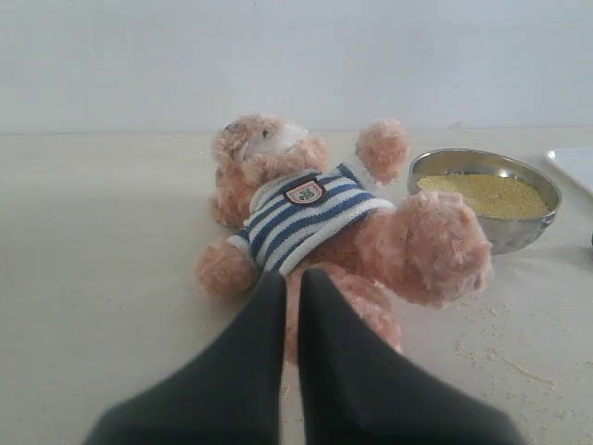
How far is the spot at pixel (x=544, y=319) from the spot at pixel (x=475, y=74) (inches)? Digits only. 16.5
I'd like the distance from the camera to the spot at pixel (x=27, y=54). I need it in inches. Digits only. 23.1
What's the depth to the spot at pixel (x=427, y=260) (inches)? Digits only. 9.9
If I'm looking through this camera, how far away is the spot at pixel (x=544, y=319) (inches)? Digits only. 14.7
